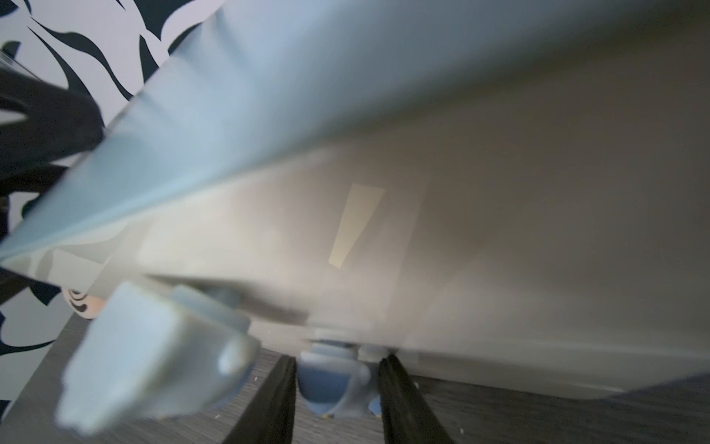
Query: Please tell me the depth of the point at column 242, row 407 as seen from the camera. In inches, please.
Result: Estimated at 7.8 inches.
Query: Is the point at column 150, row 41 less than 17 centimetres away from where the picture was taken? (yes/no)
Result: No.
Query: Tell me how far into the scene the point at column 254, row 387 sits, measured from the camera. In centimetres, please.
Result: Depth: 20.1 centimetres.
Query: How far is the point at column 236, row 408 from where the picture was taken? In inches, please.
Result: The depth is 7.9 inches.
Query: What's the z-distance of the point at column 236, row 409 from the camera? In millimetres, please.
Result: Roughly 199 millimetres from the viewpoint.
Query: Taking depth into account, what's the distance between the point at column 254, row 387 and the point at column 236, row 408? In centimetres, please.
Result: Somewhere around 2.1 centimetres.
